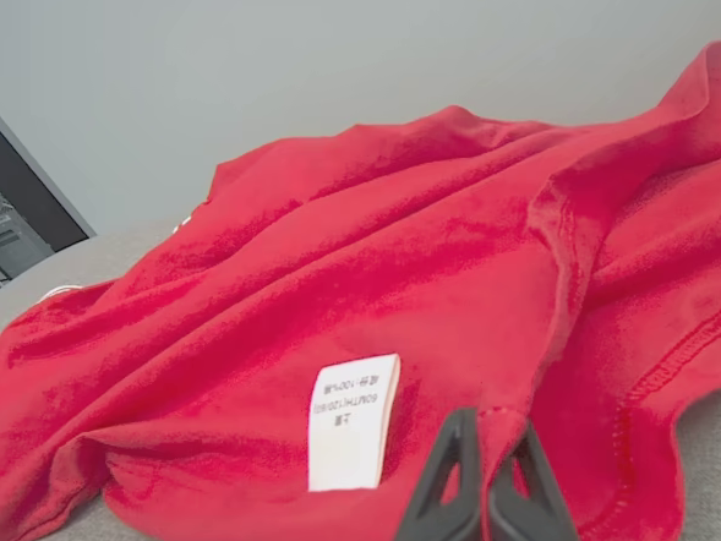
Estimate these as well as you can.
Q1. How much further away from here is the spot at (x=326, y=6) than the spot at (x=629, y=393) (m)? Just the number.
A1. 0.51

Q2. How much further away from here is the spot at (x=71, y=513) than the spot at (x=704, y=444) (m)? Just the number.
A2. 0.10

Q3. How much further away from here is the spot at (x=449, y=86) than the spot at (x=146, y=533) (m)? Just the number.
A3. 0.44

